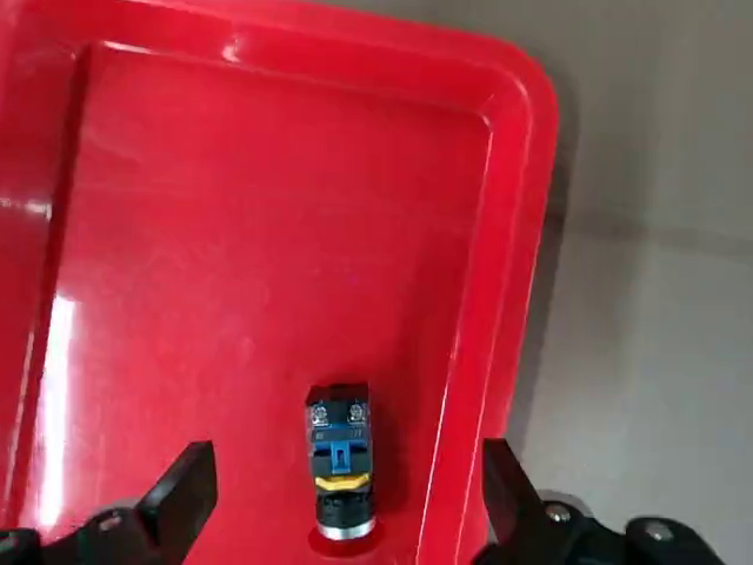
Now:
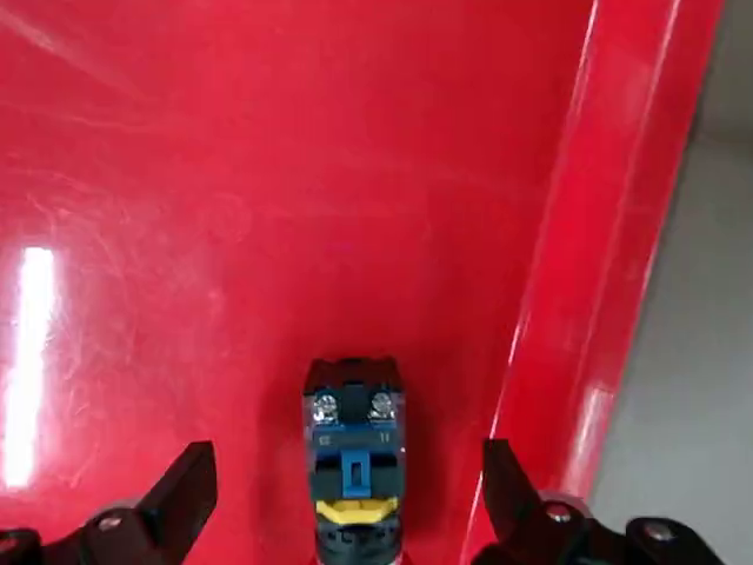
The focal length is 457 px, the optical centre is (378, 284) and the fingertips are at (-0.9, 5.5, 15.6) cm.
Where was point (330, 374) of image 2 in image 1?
[322, 394]
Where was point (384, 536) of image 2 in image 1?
[362, 502]
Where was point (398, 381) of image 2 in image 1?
[367, 396]
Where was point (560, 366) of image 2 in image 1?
[478, 374]
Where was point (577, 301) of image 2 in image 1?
[486, 315]
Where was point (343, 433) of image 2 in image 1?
[331, 431]
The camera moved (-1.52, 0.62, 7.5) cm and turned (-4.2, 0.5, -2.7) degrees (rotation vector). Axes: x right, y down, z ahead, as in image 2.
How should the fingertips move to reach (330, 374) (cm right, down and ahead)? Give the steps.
Same point in image 1: (322, 394)
Lens distortion: small, but the point shifts too little to triangulate reliably
Depth by eye ≈ 14.3 cm
Right of the camera = (x - centre x) × depth / focal length = (330 - 378) × 14.3 / 457 = -1.5 cm
Down from the camera = (y - centre y) × depth / focal length = (374 - 284) × 14.3 / 457 = 2.8 cm
From the fingertips = (right, down, depth) - fingertips = (-1.5, 2.8, 14.3) - (-0.9, 5.5, 15.6) = (-0.6, -2.7, -1.3) cm
If I closed now, would that point be between the fingertips? no
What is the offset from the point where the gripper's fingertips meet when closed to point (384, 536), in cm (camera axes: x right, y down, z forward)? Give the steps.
Same point in image 1: (362, 502)
Lens distortion: small
Without the rotation = (362, 502) rotated by (4.2, -0.5, 2.7) degrees = (349, 461)
Disparity in y = 461 - 536 = -75 px
Pixels from centre = 461 - 284 = 177 px
Depth = (focal length × move down - pixels from centre × move ahead) / disparity = (457 × 0.62 - 177 × 7.5) / (-75) = (283.34 - 1327.5) / (-75) = -1044.16 / (-75) = 13.9 cm
Right of the camera = (x - centre x) × depth / focal length = (384 - 378) × 13.9 / 457 = 0.2 cm
Down from the camera = (y - centre y) × depth / focal length = (536 - 284) × 13.9 / 457 = 7.7 cm
From the fingertips = (right, down, depth) - fingertips = (0.2, 7.7, 13.9) - (-0.9, 5.5, 15.6) = (1.1, 2.2, -1.7) cm
If I closed now, would that point be between the fingertips? no
